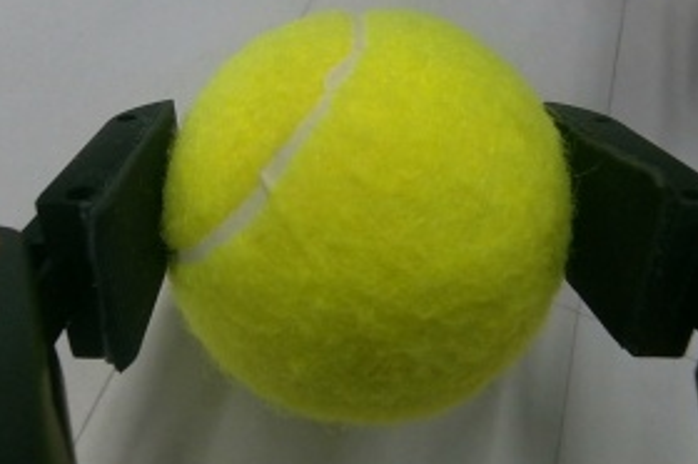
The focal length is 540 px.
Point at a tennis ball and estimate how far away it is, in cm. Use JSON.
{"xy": [367, 193], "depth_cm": 5.7}
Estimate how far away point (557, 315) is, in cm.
12.8
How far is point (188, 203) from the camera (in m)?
0.07
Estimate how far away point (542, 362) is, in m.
0.12
